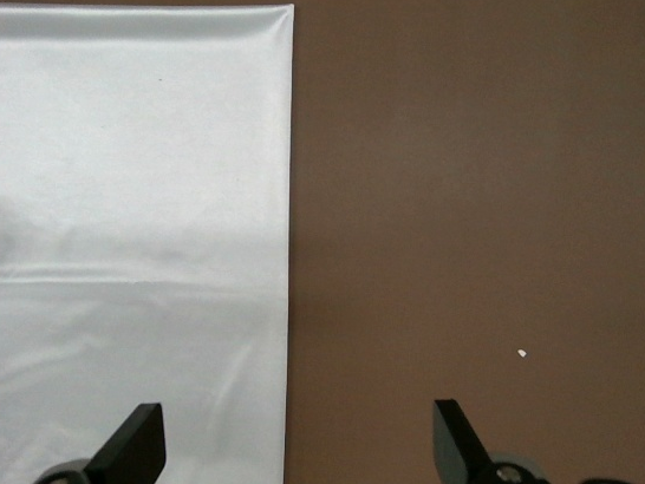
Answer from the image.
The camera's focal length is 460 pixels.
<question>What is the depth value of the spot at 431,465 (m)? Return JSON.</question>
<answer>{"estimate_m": 0.584}</answer>
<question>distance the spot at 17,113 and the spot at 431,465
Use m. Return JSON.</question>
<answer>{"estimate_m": 0.677}</answer>
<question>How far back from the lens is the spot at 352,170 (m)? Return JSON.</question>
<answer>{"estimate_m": 0.548}</answer>
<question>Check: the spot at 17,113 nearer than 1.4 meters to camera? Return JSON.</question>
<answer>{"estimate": true}</answer>
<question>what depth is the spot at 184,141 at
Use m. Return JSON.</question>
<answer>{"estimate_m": 0.550}</answer>
